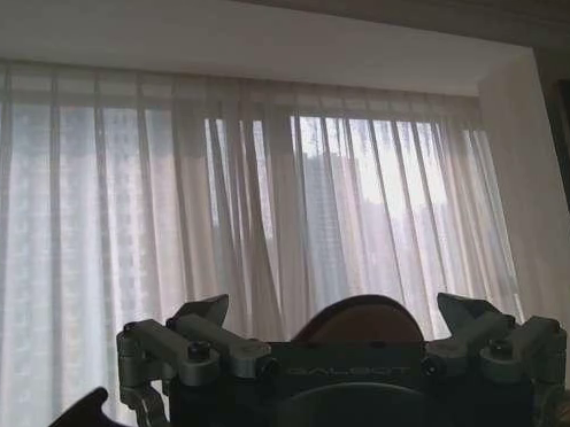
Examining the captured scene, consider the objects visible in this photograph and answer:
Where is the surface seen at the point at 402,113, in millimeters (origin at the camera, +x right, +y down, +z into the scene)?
(834, -710, 3134)

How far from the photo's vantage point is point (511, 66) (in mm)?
2472

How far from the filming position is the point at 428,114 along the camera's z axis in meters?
3.22

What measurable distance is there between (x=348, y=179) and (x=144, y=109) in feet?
4.20

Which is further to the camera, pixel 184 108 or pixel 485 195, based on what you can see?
pixel 485 195

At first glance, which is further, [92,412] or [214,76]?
[214,76]

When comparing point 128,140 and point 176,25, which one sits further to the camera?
point 128,140

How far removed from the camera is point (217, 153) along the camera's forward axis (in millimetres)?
2555

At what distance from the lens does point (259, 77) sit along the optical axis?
8.252 ft

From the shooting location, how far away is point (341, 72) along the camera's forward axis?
2.52m

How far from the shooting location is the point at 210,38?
2.01 m

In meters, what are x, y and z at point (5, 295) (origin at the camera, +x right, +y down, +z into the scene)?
(-1.232, 0.362, 2.073)

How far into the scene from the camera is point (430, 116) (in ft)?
10.59

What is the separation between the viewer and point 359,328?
6.341 feet

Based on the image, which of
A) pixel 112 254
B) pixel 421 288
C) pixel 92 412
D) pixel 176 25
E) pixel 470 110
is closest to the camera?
pixel 92 412

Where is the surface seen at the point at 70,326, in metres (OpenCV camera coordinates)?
(-0.980, 0.519, 2.146)

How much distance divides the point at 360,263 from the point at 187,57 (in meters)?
1.53

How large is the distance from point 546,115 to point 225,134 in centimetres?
174.1

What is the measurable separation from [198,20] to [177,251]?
1142 mm

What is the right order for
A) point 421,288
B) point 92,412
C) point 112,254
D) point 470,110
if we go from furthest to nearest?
point 470,110, point 421,288, point 112,254, point 92,412

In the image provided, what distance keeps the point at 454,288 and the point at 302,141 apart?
4.435 ft

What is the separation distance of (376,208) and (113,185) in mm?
1566

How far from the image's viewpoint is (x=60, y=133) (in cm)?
227.7
